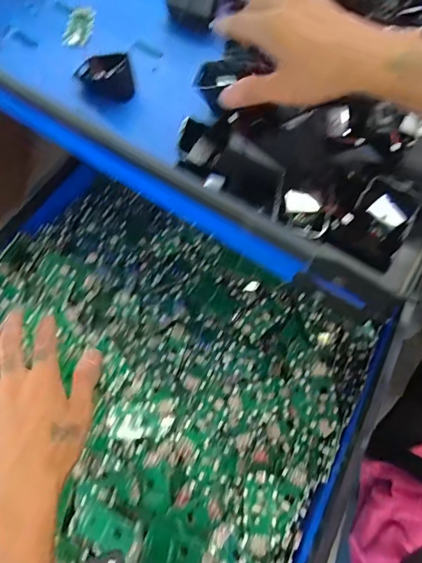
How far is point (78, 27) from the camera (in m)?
0.532
